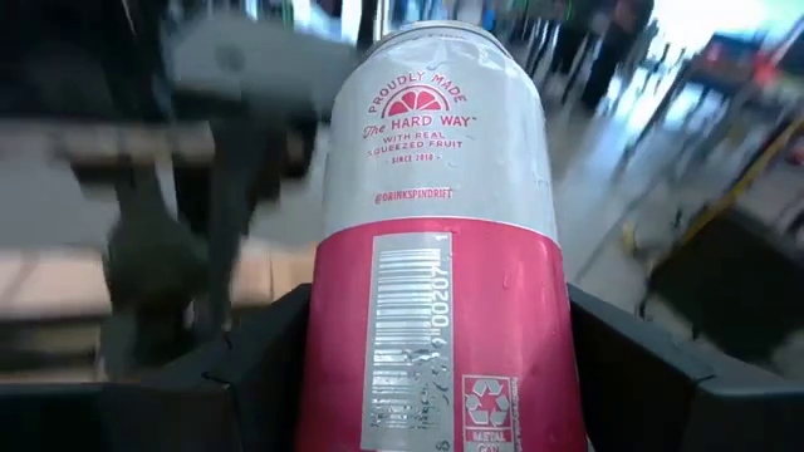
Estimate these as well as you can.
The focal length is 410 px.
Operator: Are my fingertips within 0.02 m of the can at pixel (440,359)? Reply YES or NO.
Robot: NO.
